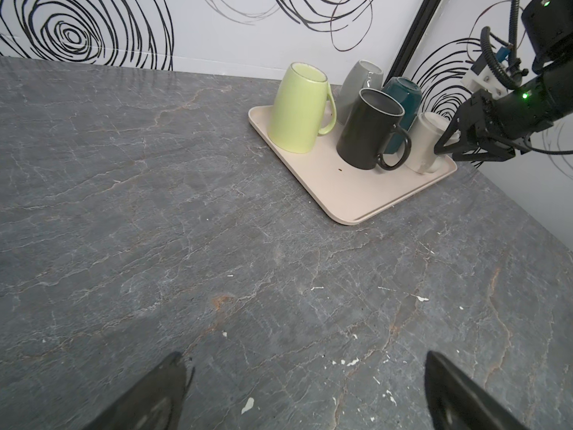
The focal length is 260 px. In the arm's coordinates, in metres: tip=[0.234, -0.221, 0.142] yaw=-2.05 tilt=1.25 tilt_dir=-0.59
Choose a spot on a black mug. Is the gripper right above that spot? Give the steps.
Black mug: at (375, 115)
Going straight down, the gripper lands at: (248, 418)
Gap right in the picture ≈ 0.124 m
Gap up in the picture ≈ 0.337 m
Picture right, in the arm's axes = (cos(yaw), sin(yaw)) = (cos(-2.05), sin(-2.05)) = (-0.461, -0.887)
Picture up, in the arm's axes = (-sin(yaw), cos(yaw)) = (0.887, -0.461)
Move = gap right × picture right + gap up × picture up = 0.124 × (-0.461, -0.887) + 0.337 × (0.887, -0.461) = (0.242, -0.265) m
Target = tip + move = (0.234, -0.221) + (0.242, -0.265) = (0.476, -0.486) m
Length of the move = √(0.242² + (-0.265)²) = 0.359 m
Lined up (within 0.02 m)? 0.359 ≥ 0.02, so no
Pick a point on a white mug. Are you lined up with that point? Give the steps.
White mug: at (429, 126)
Going straight down, the gripper lands at: (248, 418)
Gap right in the picture ≈ 0.239 m
Gap up in the picture ≈ 0.378 m
Picture right, in the arm's axes = (cos(yaw), sin(yaw)) = (cos(-2.05), sin(-2.05)) = (-0.461, -0.887)
Picture up, in the arm's axes = (-sin(yaw), cos(yaw)) = (0.887, -0.461)
Move = gap right × picture right + gap up × picture up = 0.239 × (-0.461, -0.887) + 0.378 × (0.887, -0.461) = (0.225, -0.386) m
Target = tip + move = (0.234, -0.221) + (0.225, -0.386) = (0.459, -0.607) m
Length of the move = √(0.225² + (-0.386)²) = 0.447 m
Lined up (within 0.02 m)? 0.447 ≥ 0.02, so no
